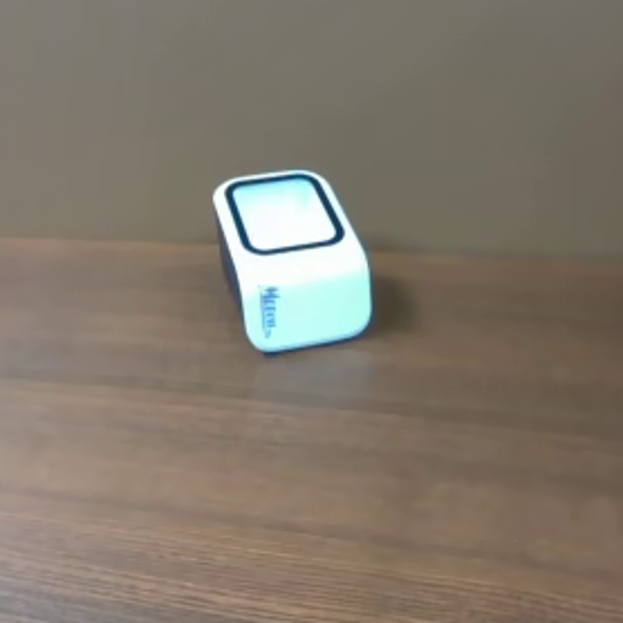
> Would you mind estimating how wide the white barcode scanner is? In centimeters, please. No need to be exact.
Approximately 9 cm
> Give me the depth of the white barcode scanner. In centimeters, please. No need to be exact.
Approximately 49 cm
